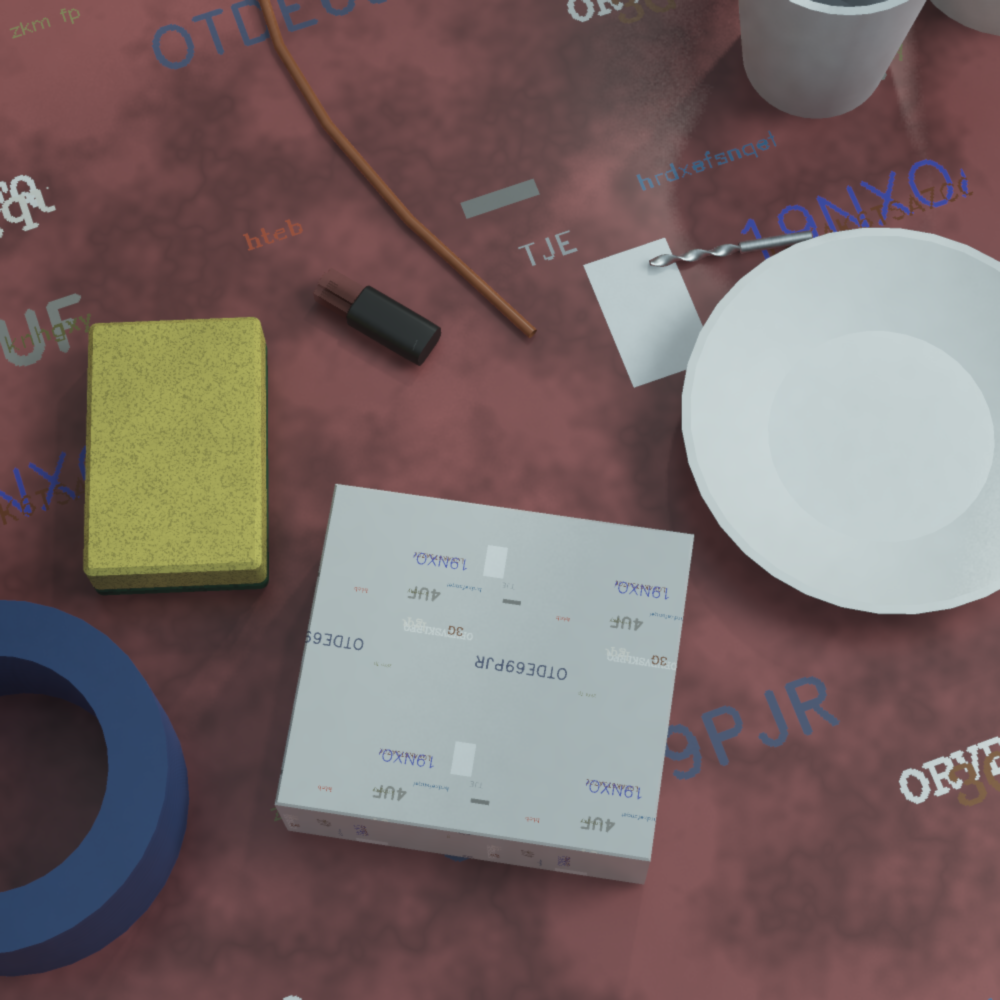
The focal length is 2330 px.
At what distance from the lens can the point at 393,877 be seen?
0.76 meters

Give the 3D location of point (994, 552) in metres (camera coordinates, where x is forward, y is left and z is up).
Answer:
(0.780, -0.166, -0.018)

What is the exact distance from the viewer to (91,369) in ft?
2.61

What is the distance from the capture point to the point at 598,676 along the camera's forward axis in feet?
2.43

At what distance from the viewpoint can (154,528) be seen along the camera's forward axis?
77.6cm

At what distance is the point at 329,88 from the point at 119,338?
5.20 inches

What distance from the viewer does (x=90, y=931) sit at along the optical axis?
0.73 meters

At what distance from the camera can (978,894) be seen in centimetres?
75.8

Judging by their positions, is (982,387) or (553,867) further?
(982,387)

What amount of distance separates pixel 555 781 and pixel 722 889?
0.07m

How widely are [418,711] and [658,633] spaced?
0.08 m

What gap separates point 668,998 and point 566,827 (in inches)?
2.83

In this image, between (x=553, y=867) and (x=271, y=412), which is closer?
(x=553, y=867)

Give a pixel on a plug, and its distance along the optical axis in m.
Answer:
[378, 316], 0.816 m

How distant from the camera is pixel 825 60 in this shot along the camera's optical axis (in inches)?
31.48

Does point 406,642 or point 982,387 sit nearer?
point 406,642

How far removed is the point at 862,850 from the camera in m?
0.76

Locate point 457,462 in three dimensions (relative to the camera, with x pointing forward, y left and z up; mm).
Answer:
(810, 15, 13)
